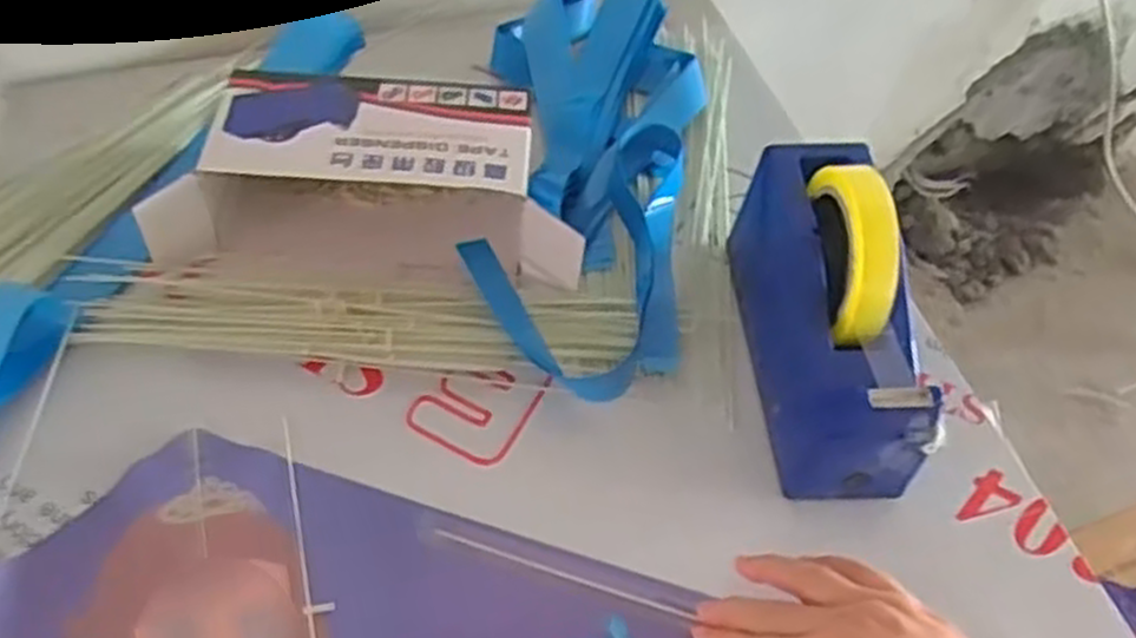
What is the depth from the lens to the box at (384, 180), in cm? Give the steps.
Edges: (131, 212), (580, 238)
Real span parallel to the image plane: about 30.6 cm
Span in the image = sqrt((580 - 131)^2 + (238 - 212)^2) = 450 px
Focal length: about 930 px
Distance from the camera = focal length * real span / span in the image = 930 * 30.6 / 450 = 63.2 cm
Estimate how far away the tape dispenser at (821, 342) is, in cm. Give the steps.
Edges: (790, 144), (873, 498)
Real span parallel to the image plane: about 21.3 cm
Span in the image = sqrt((873 - 790)^2 + (498 - 144)^2) = 364 px
Distance from the camera = focal length * real span / span in the image = 930 * 21.3 / 364 = 54.4 cm
